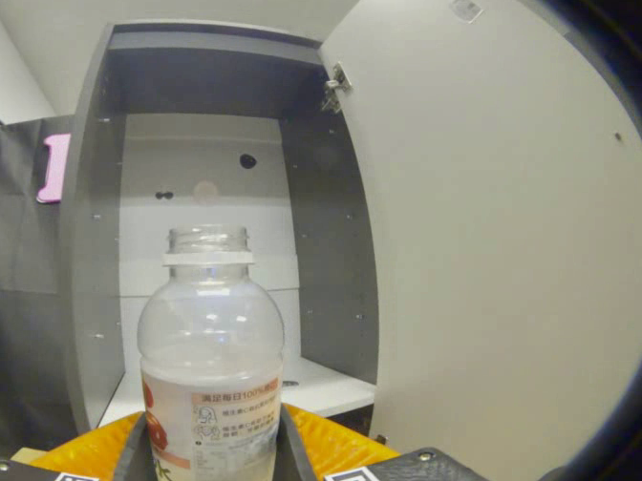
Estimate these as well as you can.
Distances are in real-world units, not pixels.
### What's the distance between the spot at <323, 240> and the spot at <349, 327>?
about 17.6 centimeters

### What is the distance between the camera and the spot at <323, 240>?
about 53.7 centimeters

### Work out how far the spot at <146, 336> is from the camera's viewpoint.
about 9.7 centimeters

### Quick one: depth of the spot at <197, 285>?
about 10.3 centimeters

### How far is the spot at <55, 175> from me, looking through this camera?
about 76.3 centimeters

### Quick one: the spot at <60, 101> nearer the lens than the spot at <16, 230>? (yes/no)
no

